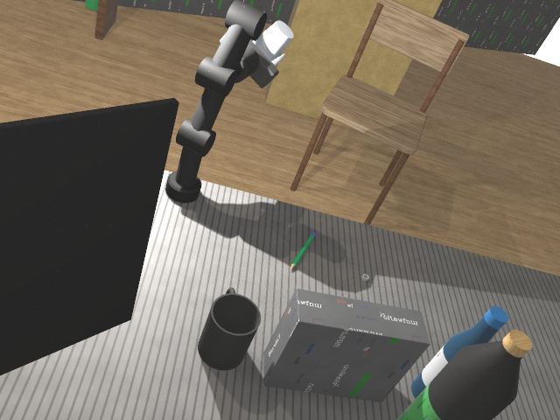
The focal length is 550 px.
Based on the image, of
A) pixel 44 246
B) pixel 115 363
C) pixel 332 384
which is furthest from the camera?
pixel 332 384

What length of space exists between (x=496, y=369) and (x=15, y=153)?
59.1 cm

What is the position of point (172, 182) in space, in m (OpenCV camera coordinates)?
(-0.218, -0.056, 1.114)

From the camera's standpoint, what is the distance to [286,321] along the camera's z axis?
0.826 m

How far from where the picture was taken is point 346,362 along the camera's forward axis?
2.747ft

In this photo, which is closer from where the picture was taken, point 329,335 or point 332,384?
point 329,335

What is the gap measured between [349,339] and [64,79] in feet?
7.698

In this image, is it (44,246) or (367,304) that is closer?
(44,246)

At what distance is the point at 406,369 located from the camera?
85.5 centimetres

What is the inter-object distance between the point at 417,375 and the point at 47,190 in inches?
29.61

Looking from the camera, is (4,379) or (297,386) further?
(297,386)

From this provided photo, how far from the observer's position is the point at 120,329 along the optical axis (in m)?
0.870

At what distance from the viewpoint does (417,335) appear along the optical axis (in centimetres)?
81.7

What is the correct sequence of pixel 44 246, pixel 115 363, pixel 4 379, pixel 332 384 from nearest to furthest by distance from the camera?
pixel 44 246 < pixel 4 379 < pixel 115 363 < pixel 332 384

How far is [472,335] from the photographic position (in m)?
0.847

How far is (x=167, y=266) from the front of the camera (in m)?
0.994

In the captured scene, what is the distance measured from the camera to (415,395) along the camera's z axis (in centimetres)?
94.7

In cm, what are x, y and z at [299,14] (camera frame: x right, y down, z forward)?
(9.9, -98.3, 275.4)

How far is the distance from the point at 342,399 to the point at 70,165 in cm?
62.3

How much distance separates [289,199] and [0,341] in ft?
6.506

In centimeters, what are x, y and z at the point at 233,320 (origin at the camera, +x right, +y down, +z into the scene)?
(-7.8, 18.4, 90.9)

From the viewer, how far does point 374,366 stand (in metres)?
0.846

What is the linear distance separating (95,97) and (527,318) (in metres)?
2.171
